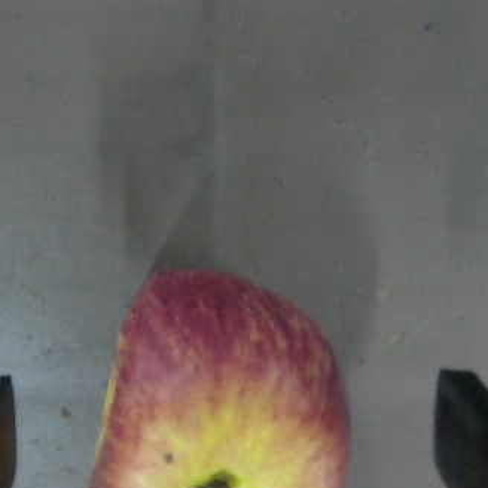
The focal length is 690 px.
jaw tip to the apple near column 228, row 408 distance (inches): 1
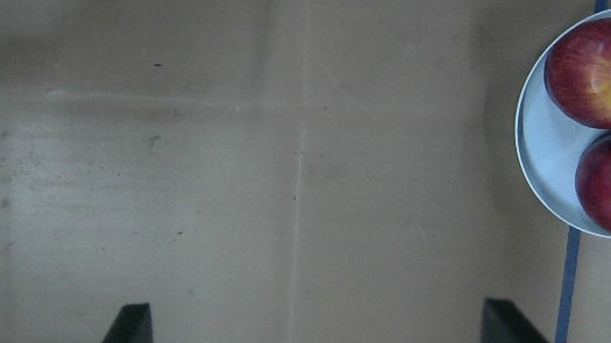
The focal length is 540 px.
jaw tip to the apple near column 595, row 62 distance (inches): 12
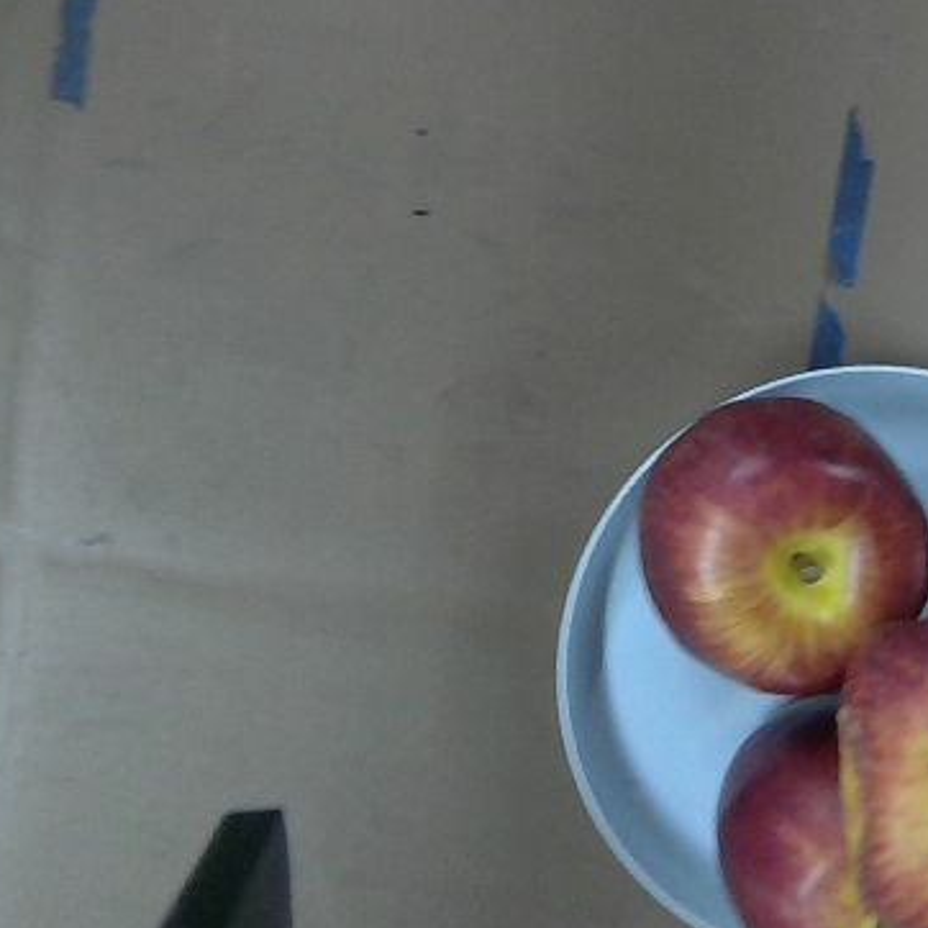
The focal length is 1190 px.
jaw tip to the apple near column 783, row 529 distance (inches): 6
